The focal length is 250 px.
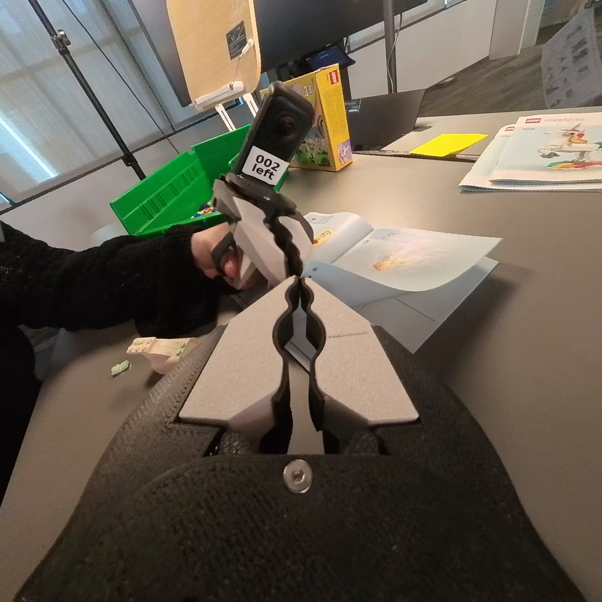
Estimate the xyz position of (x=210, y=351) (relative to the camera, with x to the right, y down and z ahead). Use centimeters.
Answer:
(-3.0, 1.7, 8.5)

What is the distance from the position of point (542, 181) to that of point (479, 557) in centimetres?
34.2

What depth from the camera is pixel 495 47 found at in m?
3.682

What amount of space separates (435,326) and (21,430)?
1.295ft

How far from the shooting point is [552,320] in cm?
16.0

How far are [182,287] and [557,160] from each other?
42.2 cm

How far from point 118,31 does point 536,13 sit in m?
5.012

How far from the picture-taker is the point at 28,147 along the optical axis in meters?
2.083

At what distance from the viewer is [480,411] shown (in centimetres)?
13.8

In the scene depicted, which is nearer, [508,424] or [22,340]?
[508,424]

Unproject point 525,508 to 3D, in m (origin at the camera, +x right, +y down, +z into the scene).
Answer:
(0.097, 0.089, 0.109)

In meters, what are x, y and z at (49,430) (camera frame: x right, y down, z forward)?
(-0.229, 0.118, 0.230)

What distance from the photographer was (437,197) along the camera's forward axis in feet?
0.984

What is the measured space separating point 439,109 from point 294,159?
340.7 cm

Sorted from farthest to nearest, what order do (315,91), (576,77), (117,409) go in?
(576,77), (315,91), (117,409)

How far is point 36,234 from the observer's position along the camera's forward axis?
2305mm

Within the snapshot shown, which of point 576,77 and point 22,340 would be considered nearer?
point 22,340

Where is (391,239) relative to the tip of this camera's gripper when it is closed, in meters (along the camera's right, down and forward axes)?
(0.092, -0.048, 0.102)

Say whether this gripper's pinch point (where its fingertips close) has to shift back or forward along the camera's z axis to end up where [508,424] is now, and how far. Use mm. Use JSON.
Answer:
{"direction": "back", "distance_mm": 23}

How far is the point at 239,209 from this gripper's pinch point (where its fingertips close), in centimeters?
8.3

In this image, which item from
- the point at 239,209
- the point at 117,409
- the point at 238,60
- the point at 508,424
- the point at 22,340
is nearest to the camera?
the point at 508,424

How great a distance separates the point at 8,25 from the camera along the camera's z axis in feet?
5.856

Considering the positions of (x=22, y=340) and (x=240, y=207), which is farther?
(x=22, y=340)

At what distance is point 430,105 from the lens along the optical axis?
3.067 m

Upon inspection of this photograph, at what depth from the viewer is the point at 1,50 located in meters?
1.818

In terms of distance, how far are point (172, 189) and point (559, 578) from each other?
0.590 metres

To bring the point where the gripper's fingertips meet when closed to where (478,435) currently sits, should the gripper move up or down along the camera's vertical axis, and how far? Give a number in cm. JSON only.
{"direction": "down", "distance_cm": 4.6}
